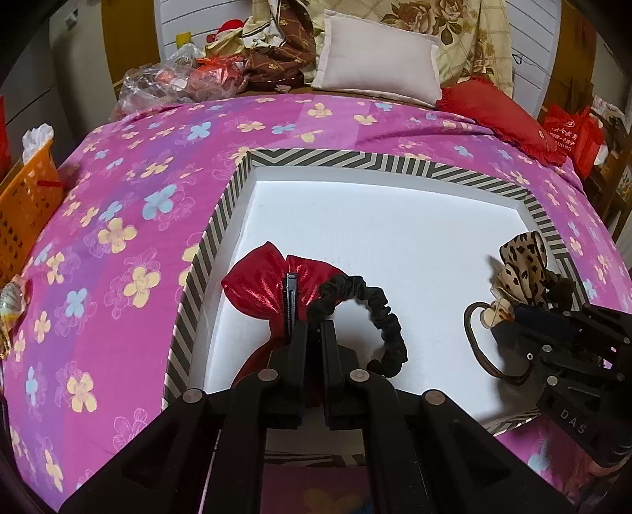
How far is the spot at pixel (453,87) located from the spot at pixel (374,153)? (Unit: mm) Digits only. 665
Would you say the spot at pixel (260,160) lies more than 110 millimeters from where the camera is? yes
The spot at pixel (374,153) closer than the spot at pixel (250,285)? no
camera to the spot at pixel (404,227) distance pls
(Unit: mm) Digits only. 196
Guess how far the spot at pixel (308,175) is from the lens. (Unit: mm) Digits only. 222
Tell me: the spot at pixel (453,87) or the spot at pixel (309,200), which is nearer the camera? spot at pixel (309,200)
